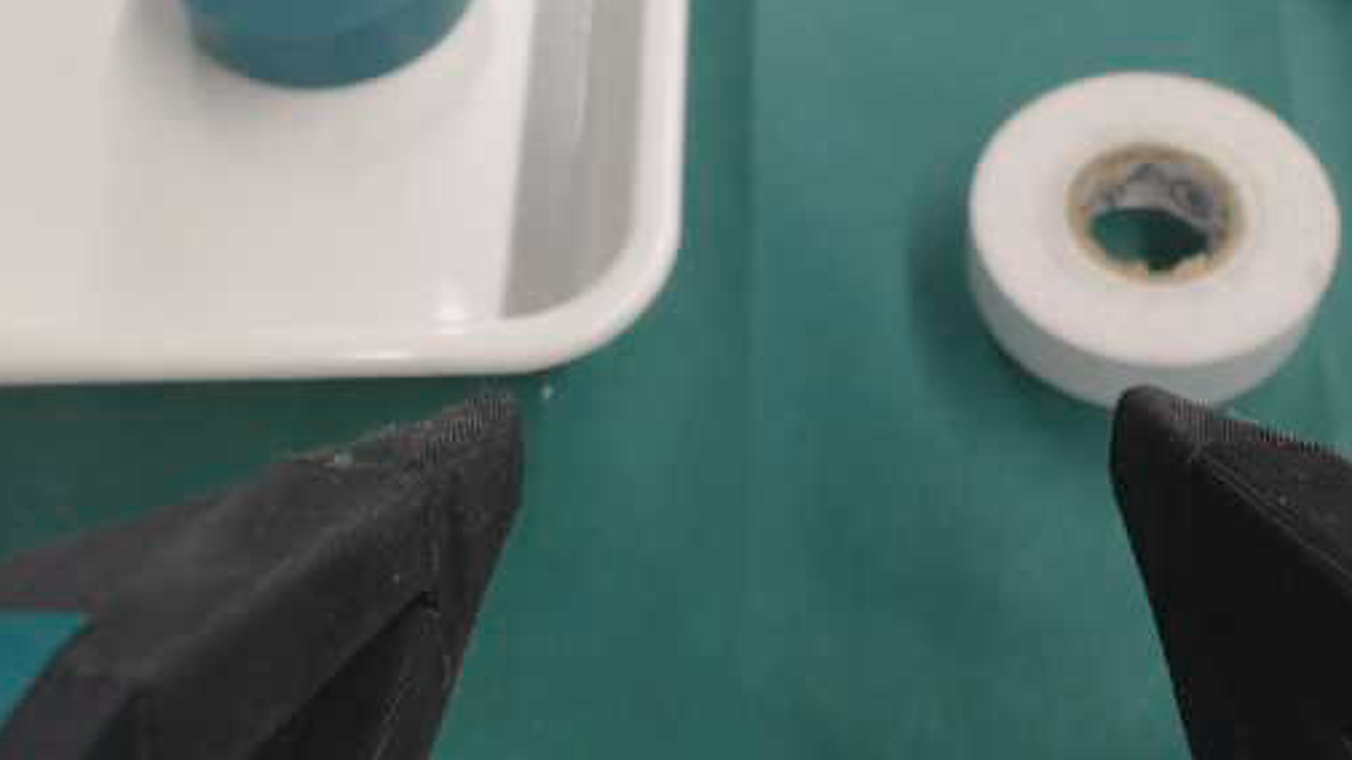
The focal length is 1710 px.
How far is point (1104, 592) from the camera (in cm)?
33.1
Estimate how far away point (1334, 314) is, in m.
0.36
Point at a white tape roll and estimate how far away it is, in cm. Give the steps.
Location: (1176, 148)
Opposite edges: (970, 239), (1337, 239)
Span in the image = 1337 - 970 = 367 px
Actual span ≈ 7.5 cm
Distance from the camera = focal length * actual span / span in the image = 1710 * 7.5 / 367 = 34.9 cm
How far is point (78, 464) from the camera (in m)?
0.35
